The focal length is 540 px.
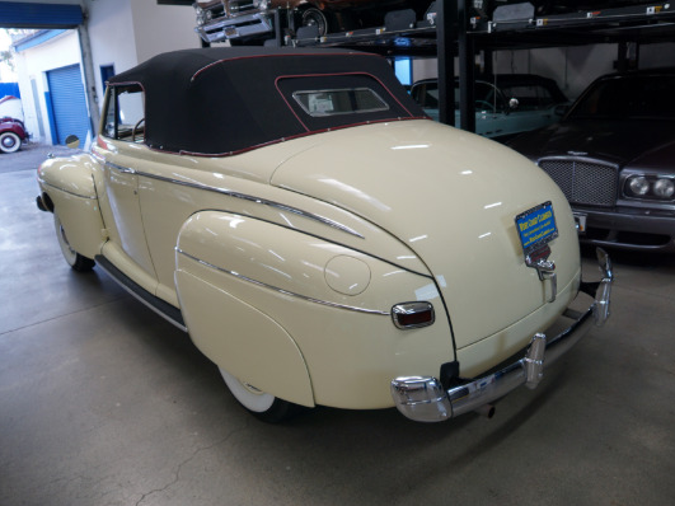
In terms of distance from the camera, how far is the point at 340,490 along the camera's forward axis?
79.6 inches

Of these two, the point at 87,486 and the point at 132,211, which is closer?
the point at 87,486

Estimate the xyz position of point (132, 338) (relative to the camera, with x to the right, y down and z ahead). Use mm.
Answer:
(-1281, 538, 3401)

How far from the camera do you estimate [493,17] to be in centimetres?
479

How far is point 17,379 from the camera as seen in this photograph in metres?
3.00

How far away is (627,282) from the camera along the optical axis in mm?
3846

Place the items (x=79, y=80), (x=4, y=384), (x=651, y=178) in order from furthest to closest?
(x=79, y=80) → (x=651, y=178) → (x=4, y=384)

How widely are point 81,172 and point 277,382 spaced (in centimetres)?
253

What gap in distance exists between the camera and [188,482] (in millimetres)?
2102

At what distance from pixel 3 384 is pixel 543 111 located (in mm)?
7673

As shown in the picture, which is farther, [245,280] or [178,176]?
[178,176]

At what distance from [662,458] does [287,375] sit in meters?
1.50

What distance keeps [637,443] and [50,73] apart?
18950 mm

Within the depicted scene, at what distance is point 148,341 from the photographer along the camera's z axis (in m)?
3.35

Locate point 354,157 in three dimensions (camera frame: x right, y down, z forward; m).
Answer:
(0.07, -0.39, 2.20)

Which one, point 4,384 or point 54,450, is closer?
point 54,450

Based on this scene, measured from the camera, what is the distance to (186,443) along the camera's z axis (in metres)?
2.34

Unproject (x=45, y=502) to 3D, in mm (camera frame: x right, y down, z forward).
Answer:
(-1100, 940, 2051)

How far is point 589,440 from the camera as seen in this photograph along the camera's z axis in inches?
86.9

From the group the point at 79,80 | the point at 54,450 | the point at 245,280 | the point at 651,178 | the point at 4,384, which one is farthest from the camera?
the point at 79,80

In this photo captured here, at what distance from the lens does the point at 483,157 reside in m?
2.35

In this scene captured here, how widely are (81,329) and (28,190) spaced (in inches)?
272

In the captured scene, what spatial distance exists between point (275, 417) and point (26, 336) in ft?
6.95
